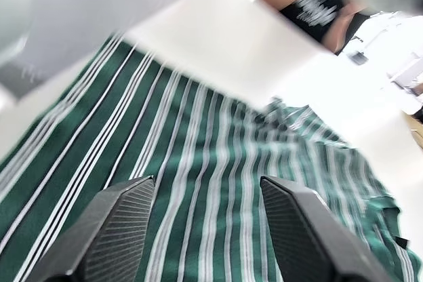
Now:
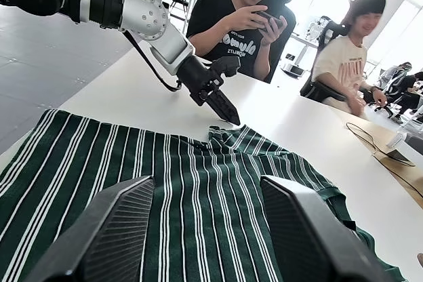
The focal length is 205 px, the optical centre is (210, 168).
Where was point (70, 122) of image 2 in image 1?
[132, 56]
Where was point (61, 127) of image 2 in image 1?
[123, 59]
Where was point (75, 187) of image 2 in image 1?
[131, 129]
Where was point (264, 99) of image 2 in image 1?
[331, 80]
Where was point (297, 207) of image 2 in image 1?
on the gripper
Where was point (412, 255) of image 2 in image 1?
out of view
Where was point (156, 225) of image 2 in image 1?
[205, 190]
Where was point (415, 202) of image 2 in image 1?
out of view
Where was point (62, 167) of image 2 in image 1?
[121, 104]
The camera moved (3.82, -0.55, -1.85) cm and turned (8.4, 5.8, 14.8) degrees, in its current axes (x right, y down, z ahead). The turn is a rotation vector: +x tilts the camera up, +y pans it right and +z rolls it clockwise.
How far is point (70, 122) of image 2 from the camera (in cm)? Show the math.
In image 1: (132, 56)
Lens distortion: small
Without the rotation = (132, 56) rotated by (-8.4, -5.8, -14.8) degrees = (90, 113)
Parallax in x = 90 − 70 = 20 px
Pixels from centre = 90 − 210 = -120 px
Depth = (focal length × move right − pixels from centre × move ahead) ÷ parallax = (205 × 3.82 − (-120) × (-1.85)) ÷ 20 = (783.1 − 222) ÷ 20 = 561.1 ÷ 20 = 28.1 cm
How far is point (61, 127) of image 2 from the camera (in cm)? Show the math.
In image 1: (123, 59)
Lens distortion: small
Without the rotation = (123, 59) rotated by (-8.4, -5.8, -14.8) degrees = (82, 118)
Parallax in x = 82 − 61 = 21 px
Pixels from centre = 82 − 210 = -128 px
Depth = (focal length × move right − pixels from centre × move ahead) ÷ parallax = (205 × 3.82 − (-128) × (-1.85)) ÷ 21 = (783.1 − 236.8) ÷ 21 = 546.3 ÷ 21 = 26.0 cm
